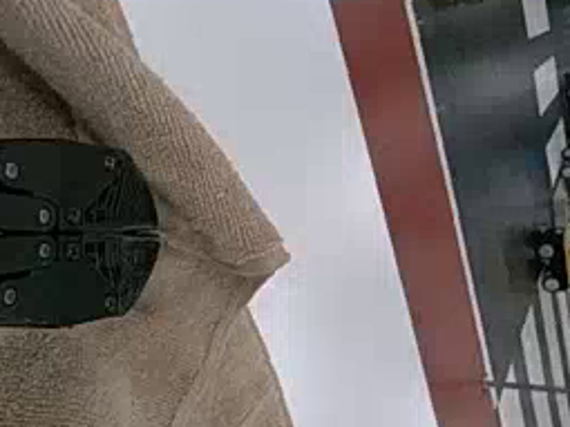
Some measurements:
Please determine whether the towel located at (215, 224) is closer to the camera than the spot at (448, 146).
yes
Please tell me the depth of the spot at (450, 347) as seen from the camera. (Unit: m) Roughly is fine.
2.78 meters
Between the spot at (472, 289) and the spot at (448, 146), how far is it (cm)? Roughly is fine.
98 centimeters
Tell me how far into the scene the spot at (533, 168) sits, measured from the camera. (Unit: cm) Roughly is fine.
515 centimeters
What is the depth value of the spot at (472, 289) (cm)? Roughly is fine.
318 centimeters
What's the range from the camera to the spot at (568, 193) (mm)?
6380 millimeters
